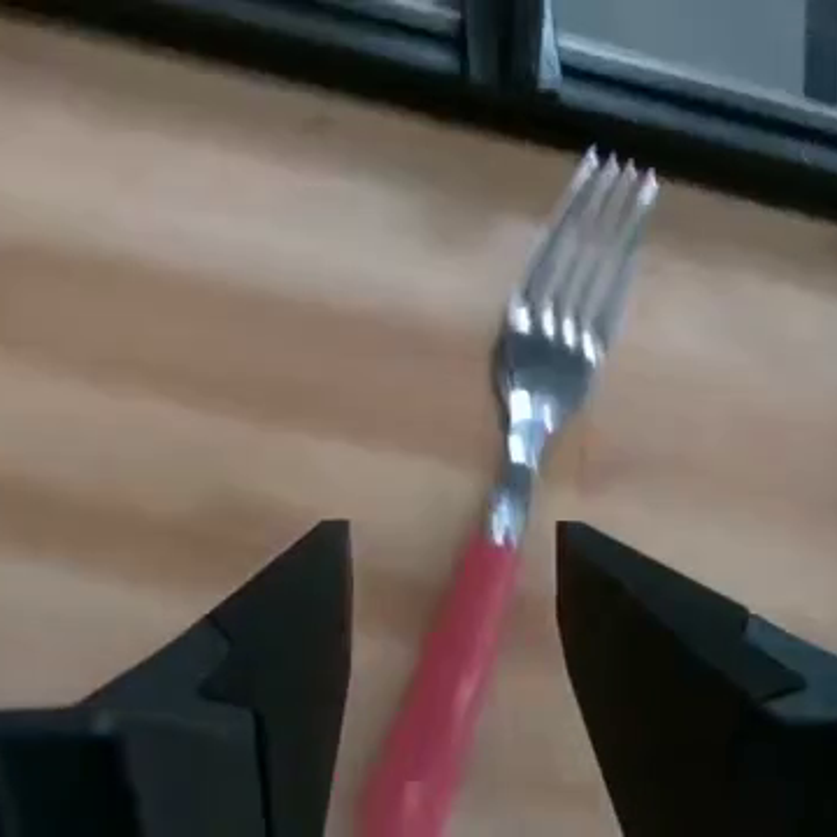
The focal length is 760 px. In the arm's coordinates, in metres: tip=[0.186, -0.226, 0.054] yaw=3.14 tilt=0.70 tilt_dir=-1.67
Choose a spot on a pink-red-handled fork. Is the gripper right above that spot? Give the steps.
Pink-red-handled fork: pixel (473, 621)
Spot straight below the gripper: (412, 599)
Error right in the image ≈ 0.013 m
Error up in the image ≈ -0.005 m
Image right, in the arm's axes = (cos(yaw), sin(yaw)) = (cos(3.14), sin(3.14)) = (-1.000, 0.002)
Image up, in the arm's axes = (-sin(yaw), cos(yaw)) = (-0.002, -1.000)
Move = error right · image right + error up · image up = 0.013 · (-1.000, 0.002) + (-0.005) · (-0.002, -1.000) = (-0.013, 0.005) m
Goal = tip + move = (0.186, -0.226) + (-0.013, 0.005) = (0.173, -0.221) m
Length of the move = √((-0.013)² + 0.005²) = 0.014 m
Lined up (within 0.02 m)? 0.014 < 0.02, so yes
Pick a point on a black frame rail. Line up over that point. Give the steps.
Black frame rail: pixel (749, 119)
Spot straight below the gripper: (412, 599)
Error right in the image ≈ 0.094 m
Error up in the image ≈ 0.130 m
Image right, in the arm's axes = (cos(yaw), sin(yaw)) = (cos(3.14), sin(3.14)) = (-1.000, 0.002)
Image up, in the arm's axes = (-sin(yaw), cos(yaw)) = (-0.002, -1.000)
Move = error right · image right + error up · image up = 0.094 · (-1.000, 0.002) + 0.130 · (-0.002, -1.000) = (-0.094, -0.130) m
Goal = tip + move = (0.186, -0.226) + (-0.094, -0.130) = (0.092, -0.356) m
Length of the move = √((-0.094)² + (-0.130)²) = 0.160 m
Lined up to begin with (within 0.02 m)? 0.160 ≥ 0.02, so no
